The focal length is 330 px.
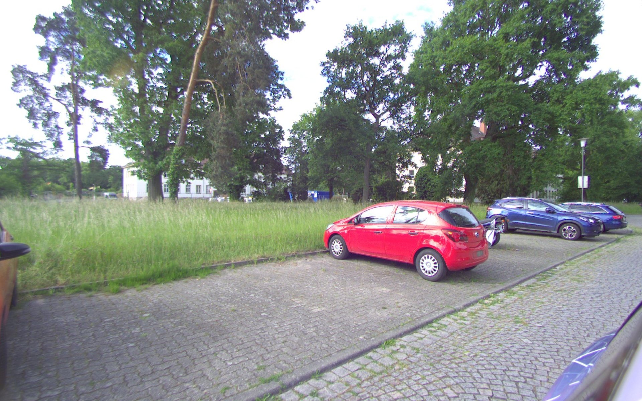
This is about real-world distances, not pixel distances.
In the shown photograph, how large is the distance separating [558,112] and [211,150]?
29.9 meters

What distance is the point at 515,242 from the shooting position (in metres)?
11.6

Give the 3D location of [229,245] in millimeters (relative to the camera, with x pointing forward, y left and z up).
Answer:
(8006, 2106, -1121)

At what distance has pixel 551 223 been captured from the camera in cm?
1353

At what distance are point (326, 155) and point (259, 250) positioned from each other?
2445 centimetres

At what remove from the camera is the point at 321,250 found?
28.7ft

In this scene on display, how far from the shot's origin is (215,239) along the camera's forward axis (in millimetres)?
8217

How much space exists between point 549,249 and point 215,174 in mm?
18549

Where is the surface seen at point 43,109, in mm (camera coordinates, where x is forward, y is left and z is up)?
(37407, 30825, 9476)

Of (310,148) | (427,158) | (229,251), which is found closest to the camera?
(229,251)

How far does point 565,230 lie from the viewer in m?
13.1

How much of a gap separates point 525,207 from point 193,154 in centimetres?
2603

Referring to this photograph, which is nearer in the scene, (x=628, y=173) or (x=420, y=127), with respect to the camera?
(x=420, y=127)

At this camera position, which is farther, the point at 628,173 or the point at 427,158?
the point at 628,173

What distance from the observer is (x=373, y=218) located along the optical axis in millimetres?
7890

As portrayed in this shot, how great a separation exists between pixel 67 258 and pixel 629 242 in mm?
17147

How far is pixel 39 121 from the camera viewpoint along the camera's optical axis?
36560mm

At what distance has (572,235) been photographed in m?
12.9

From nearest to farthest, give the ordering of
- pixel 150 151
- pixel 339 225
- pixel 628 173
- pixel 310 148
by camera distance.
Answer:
1. pixel 339 225
2. pixel 150 151
3. pixel 310 148
4. pixel 628 173

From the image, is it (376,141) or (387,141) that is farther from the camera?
(376,141)

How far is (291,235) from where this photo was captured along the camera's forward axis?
8.99 metres

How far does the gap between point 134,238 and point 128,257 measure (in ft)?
2.42

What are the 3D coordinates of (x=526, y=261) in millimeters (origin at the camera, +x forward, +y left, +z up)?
(8206, -5193, -1536)
